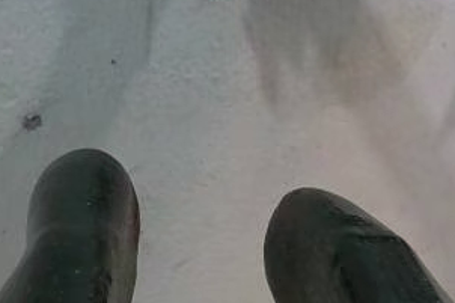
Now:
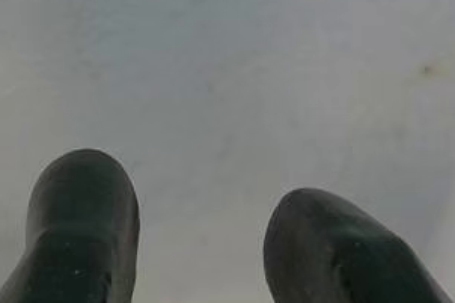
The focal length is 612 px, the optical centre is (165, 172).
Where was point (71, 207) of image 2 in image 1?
on the gripper
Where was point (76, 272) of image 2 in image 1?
on the gripper
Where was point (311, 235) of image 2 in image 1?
on the gripper
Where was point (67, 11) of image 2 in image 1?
out of view
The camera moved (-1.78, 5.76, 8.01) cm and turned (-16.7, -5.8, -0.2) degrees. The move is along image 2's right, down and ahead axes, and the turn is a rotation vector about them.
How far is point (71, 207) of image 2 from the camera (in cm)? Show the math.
In image 1: it moves with the camera, so can't triangulate
Depth ≈ 8.4 cm
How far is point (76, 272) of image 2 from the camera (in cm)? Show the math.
In image 1: it moves with the camera, so can't triangulate
Depth ≈ 6.7 cm
